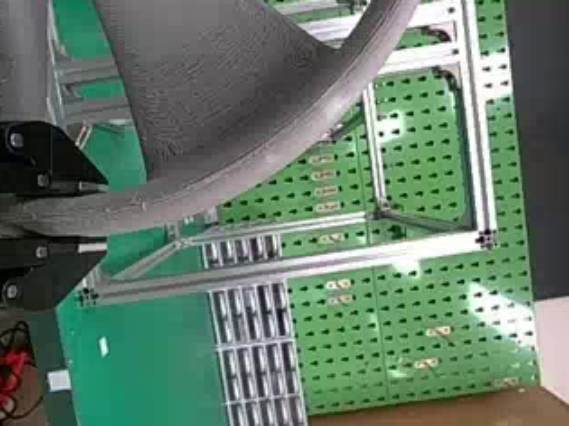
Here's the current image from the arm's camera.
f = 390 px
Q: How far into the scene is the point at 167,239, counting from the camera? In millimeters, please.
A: 766 mm
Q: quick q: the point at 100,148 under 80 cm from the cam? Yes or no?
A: yes
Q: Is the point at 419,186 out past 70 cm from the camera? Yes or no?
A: yes
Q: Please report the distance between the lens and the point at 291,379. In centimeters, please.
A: 110.8 cm
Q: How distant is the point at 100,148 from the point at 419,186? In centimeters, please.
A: 99.0 cm
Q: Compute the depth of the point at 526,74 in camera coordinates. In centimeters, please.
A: 130.2 cm
